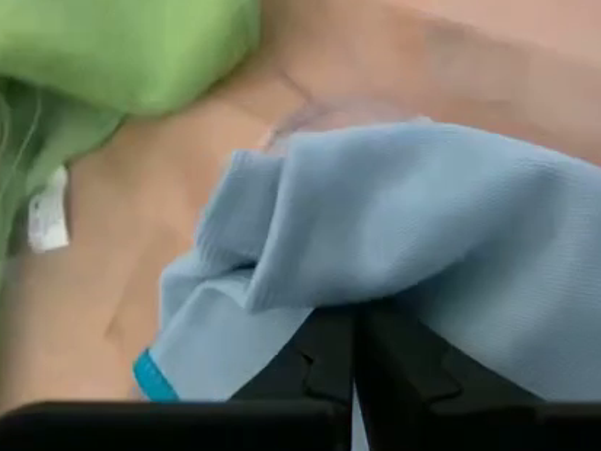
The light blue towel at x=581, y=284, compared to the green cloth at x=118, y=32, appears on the right side in the image.
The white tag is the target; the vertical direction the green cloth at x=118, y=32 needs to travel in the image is down.
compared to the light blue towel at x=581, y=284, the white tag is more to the left in this shot.
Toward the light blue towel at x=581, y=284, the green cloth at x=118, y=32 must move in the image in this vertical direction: down.
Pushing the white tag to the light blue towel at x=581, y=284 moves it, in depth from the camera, closer
